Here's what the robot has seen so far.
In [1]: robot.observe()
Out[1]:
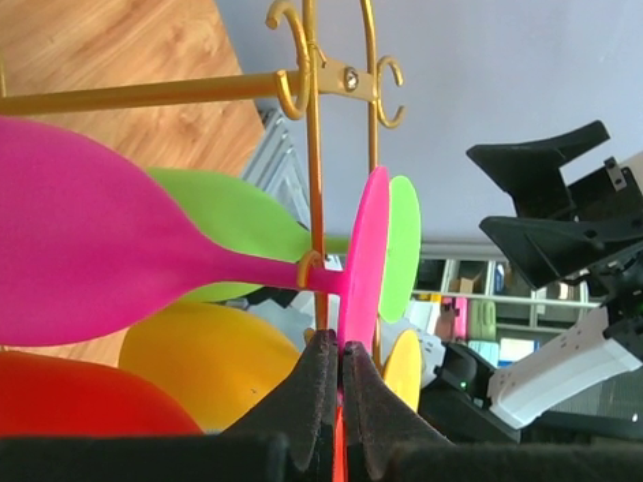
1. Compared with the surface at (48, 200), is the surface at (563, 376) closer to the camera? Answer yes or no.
no
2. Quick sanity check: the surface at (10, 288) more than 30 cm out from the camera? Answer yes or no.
no
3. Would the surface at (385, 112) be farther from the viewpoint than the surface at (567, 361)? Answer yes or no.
yes
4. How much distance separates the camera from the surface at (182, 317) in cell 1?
31.8 cm
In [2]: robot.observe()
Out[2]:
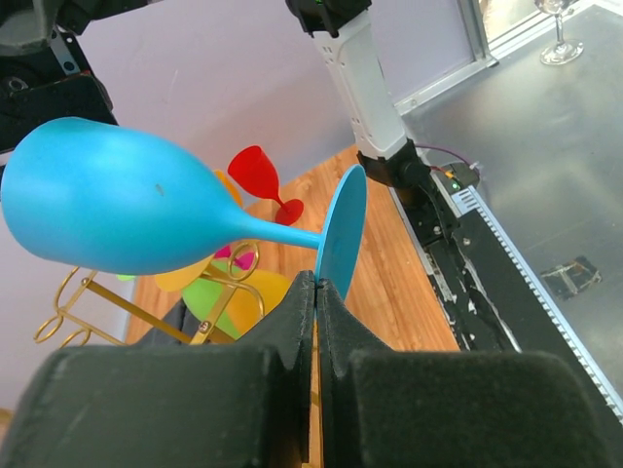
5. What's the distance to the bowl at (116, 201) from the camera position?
16.7 cm
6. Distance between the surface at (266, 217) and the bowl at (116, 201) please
71.7 cm
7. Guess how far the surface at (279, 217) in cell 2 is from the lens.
85.3 cm
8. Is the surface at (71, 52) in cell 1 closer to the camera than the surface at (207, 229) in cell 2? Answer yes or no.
no
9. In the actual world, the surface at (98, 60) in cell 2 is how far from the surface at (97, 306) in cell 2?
55.7 cm
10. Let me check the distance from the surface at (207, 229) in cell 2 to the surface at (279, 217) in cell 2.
67.6 cm
